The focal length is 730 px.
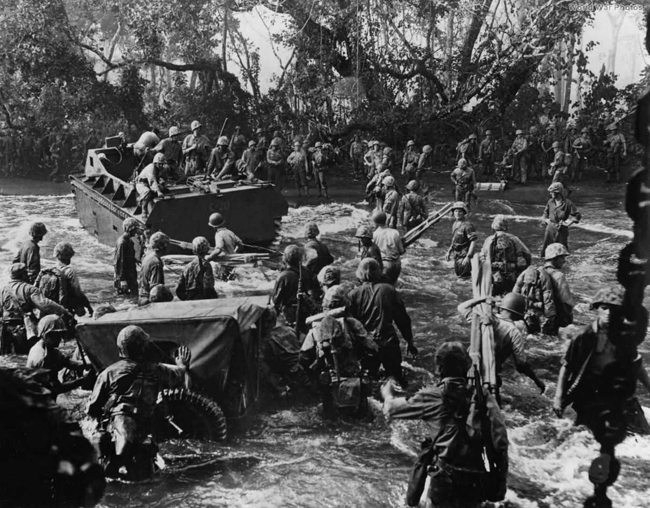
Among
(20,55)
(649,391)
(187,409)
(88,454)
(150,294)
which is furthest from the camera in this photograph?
(20,55)

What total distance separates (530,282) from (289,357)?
3.30 m

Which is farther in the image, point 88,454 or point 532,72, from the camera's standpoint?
point 532,72

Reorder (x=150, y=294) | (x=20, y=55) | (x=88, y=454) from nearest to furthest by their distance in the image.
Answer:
(x=88, y=454) → (x=150, y=294) → (x=20, y=55)

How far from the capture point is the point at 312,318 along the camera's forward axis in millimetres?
7250

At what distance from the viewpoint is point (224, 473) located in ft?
21.2

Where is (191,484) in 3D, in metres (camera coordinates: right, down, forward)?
(-1.15, 1.98, 6.26)

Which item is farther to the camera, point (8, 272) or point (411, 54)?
point (411, 54)

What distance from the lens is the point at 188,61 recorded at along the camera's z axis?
26281 millimetres

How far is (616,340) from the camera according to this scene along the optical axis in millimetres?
4574

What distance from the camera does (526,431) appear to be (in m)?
7.30

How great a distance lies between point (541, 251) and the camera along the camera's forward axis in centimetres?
1397

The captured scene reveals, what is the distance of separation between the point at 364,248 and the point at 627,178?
7399 mm

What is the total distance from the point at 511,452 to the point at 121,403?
11.8 feet

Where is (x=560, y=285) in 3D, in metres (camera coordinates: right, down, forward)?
(2.83, 0.38, 8.73)

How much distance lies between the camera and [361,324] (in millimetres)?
7312

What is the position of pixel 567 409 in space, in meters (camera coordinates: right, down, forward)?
(2.62, 1.68, 7.84)

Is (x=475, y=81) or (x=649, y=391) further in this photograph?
(x=475, y=81)

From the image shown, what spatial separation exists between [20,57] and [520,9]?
15.8 meters

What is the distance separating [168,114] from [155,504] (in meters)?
22.5

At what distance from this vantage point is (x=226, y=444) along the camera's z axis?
6938 mm

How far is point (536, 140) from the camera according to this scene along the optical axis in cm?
2275

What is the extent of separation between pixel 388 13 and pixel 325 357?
62.1ft
